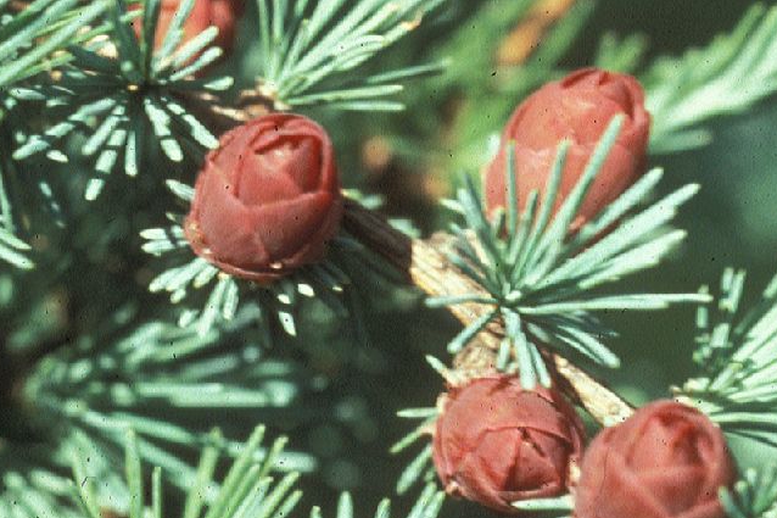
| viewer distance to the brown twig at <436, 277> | 140 millimeters |
